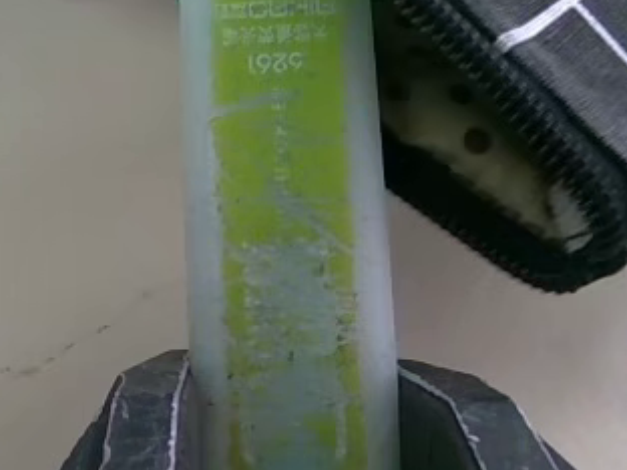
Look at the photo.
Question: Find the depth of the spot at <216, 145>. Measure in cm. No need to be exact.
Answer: 9

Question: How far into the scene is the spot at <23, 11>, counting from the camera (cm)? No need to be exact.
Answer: 18

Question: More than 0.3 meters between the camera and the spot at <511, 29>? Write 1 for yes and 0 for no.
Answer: 0

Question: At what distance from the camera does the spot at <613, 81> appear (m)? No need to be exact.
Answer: 0.12

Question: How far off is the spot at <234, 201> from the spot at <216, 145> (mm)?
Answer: 7

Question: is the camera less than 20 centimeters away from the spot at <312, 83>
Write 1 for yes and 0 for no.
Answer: 1

